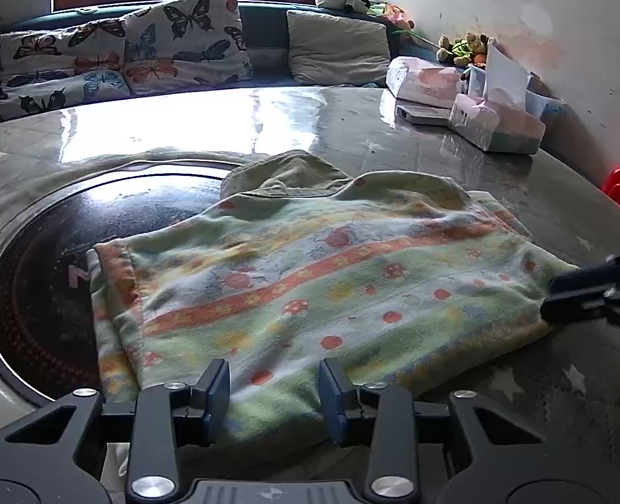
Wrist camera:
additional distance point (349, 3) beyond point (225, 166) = 169 centimetres
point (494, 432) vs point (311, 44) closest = point (494, 432)
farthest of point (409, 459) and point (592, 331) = point (592, 331)
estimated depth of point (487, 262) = 26 centimetres
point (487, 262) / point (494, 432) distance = 20 centimetres
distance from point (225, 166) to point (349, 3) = 219 centimetres
